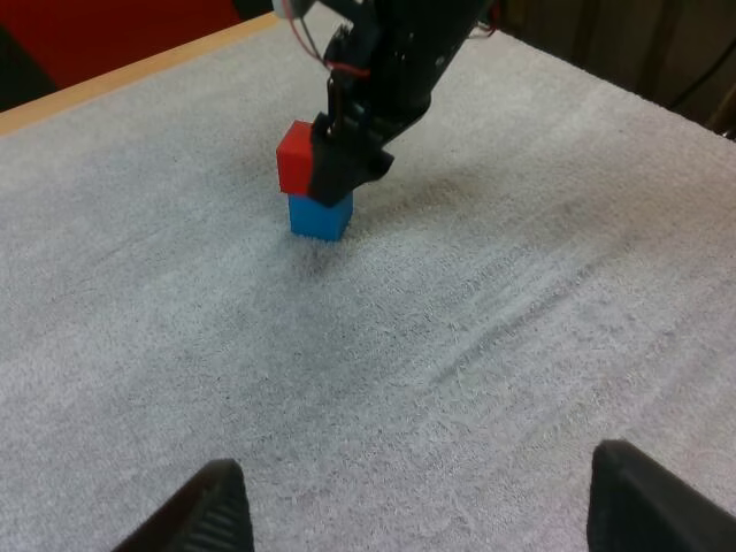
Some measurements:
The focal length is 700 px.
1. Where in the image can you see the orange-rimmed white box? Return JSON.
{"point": null}
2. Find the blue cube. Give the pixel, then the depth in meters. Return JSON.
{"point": [320, 217], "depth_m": 0.529}
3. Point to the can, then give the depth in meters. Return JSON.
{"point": null, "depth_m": null}
